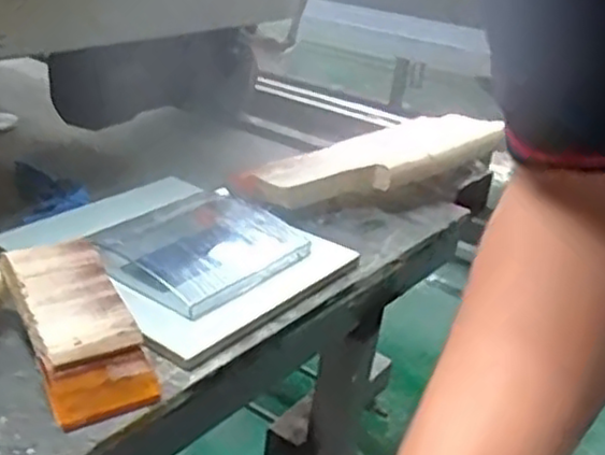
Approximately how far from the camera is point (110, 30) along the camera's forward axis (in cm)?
60.1

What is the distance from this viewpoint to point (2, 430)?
37.5 cm

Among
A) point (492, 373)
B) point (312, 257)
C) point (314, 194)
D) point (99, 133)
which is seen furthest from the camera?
point (99, 133)

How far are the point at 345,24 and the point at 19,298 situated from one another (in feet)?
4.589

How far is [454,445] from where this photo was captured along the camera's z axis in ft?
0.960

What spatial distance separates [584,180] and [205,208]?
1.043ft

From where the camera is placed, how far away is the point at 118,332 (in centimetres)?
42.5

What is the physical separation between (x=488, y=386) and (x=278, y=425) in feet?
1.734

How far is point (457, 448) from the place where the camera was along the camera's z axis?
292mm

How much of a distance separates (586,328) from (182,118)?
1.994ft

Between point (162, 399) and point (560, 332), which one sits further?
point (162, 399)

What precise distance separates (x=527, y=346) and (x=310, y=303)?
9.23 inches

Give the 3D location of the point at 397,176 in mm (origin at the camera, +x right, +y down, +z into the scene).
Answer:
(82, -46, 689)

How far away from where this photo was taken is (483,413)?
300mm

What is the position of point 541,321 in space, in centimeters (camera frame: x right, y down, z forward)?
(9.5, 3.8, 32.1)

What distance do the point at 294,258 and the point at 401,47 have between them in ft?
4.296

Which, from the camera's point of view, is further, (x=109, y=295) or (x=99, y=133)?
(x=99, y=133)

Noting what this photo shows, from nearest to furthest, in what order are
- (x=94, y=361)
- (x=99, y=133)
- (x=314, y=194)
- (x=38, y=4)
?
(x=94, y=361) → (x=38, y=4) → (x=314, y=194) → (x=99, y=133)

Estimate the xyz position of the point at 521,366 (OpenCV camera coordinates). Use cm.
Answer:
(8.5, 5.4, 31.1)

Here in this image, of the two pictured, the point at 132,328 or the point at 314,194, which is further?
the point at 314,194

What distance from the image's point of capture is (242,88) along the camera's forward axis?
0.895 m

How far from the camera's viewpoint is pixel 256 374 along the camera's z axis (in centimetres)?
54.6

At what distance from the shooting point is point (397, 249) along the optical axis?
0.634 meters
